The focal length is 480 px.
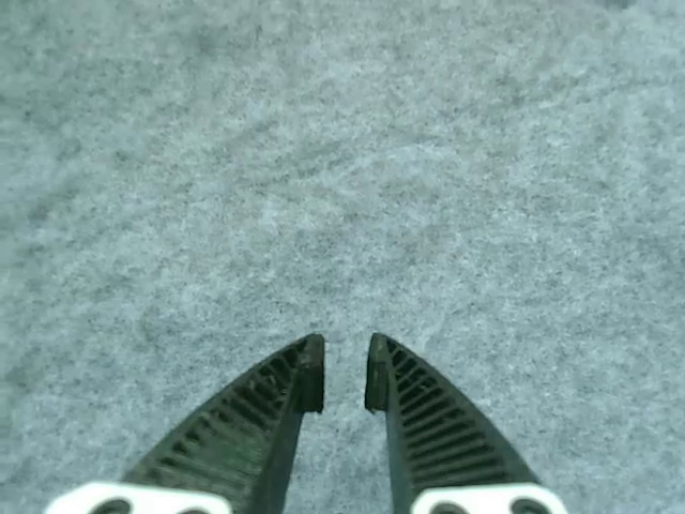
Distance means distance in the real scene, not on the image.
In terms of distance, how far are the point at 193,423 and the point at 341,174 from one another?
10.1cm

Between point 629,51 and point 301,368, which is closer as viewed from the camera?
point 301,368

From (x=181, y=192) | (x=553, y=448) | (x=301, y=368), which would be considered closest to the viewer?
(x=301, y=368)

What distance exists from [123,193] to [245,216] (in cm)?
4.3

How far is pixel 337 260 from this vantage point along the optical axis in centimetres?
16.1

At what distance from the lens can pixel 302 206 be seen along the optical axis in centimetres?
16.5

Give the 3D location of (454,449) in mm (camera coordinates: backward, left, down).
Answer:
(-88, -18, 35)

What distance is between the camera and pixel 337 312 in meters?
0.157

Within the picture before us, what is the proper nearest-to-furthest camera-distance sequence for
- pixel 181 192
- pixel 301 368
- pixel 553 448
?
pixel 301 368, pixel 553 448, pixel 181 192

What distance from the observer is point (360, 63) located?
6.95 inches

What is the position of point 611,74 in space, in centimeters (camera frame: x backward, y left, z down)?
(-17.3, -9.2, -6.5)

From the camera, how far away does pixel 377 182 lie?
0.166 meters

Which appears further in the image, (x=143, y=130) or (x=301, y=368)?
(x=143, y=130)

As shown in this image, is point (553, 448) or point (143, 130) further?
point (143, 130)

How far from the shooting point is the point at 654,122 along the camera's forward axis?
0.169 metres

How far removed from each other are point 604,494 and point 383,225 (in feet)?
0.345

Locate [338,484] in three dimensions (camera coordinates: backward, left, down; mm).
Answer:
(-146, 5, 68)

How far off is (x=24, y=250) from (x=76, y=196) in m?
0.025

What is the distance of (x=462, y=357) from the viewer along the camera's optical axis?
0.153 meters

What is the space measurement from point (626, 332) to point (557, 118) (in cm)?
7.6

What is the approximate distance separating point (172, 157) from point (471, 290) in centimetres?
11.2

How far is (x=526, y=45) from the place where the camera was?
17.6 cm

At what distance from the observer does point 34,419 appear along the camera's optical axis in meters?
0.152
